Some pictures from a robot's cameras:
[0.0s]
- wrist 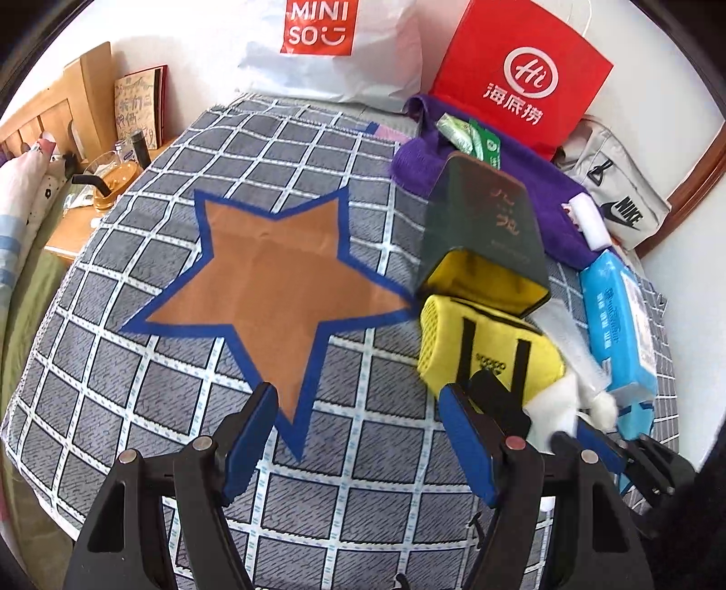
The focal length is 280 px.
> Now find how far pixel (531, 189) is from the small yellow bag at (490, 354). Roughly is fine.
Looks like 30 centimetres.
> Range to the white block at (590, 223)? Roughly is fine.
27 centimetres, roughly.
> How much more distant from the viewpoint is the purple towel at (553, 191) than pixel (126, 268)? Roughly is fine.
20 centimetres more distance.
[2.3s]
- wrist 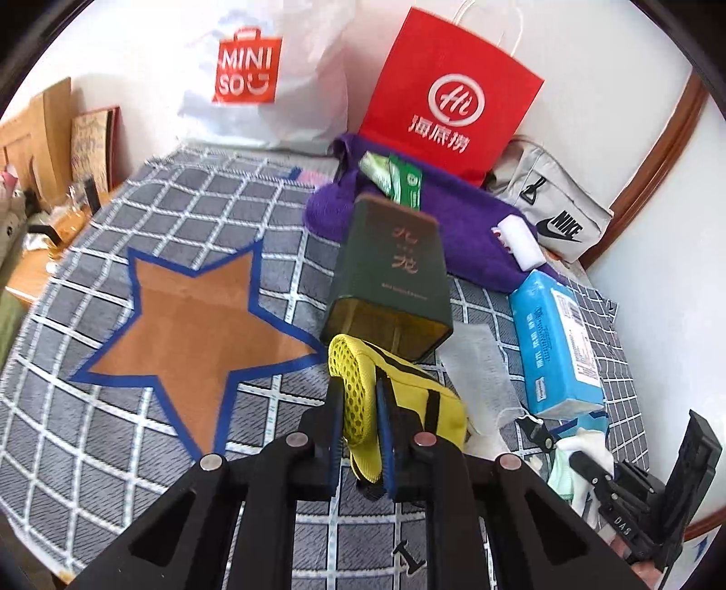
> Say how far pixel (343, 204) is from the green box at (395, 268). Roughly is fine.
Roughly 10 centimetres.
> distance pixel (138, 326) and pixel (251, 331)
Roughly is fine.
Around 9 centimetres.
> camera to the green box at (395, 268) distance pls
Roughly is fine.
Maybe 18 centimetres.
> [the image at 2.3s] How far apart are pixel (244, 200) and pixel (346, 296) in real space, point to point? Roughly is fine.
roughly 19 centimetres
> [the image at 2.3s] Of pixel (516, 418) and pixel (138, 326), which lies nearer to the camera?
Pixel (138, 326) is nearer the lens.
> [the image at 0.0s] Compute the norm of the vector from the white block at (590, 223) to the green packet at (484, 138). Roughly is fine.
Estimated: 19 centimetres.
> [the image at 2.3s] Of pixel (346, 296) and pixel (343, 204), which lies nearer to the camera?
pixel (346, 296)
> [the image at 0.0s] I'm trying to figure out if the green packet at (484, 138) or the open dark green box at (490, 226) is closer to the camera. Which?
That's the open dark green box.
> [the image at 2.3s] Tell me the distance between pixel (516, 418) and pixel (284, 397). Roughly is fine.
The distance is about 20 centimetres.
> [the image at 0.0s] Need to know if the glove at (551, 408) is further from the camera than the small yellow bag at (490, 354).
Nope
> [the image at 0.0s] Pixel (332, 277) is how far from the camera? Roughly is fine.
The camera is 18 centimetres from pixel (332, 277).
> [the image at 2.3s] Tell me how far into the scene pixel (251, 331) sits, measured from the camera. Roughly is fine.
Its depth is about 19 centimetres.
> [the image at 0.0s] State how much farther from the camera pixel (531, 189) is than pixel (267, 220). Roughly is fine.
Pixel (531, 189) sits 13 centimetres further back.
